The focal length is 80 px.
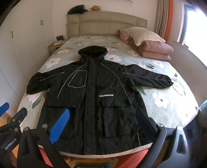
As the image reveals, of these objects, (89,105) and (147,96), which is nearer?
(89,105)

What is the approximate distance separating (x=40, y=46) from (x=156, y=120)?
6.612 ft

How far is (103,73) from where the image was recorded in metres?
0.522

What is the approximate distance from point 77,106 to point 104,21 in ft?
5.597

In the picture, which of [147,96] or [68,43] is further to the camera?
[68,43]

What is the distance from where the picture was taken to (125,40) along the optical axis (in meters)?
1.145

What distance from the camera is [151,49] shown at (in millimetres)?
745

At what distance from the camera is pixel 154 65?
0.716 metres

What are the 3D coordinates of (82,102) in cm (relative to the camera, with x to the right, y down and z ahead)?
(-10.1, 8.1, 36.4)

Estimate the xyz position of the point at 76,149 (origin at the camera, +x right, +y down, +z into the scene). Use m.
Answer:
(-0.100, 0.243, 0.217)

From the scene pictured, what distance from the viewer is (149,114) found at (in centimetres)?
34.1

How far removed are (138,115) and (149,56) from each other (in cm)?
97.2

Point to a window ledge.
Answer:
(194, 51)

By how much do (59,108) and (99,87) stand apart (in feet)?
0.790

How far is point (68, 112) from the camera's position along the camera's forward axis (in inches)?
4.07

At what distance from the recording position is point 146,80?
0.492 m

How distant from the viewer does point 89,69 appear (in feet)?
1.758

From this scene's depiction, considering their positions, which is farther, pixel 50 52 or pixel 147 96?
pixel 50 52
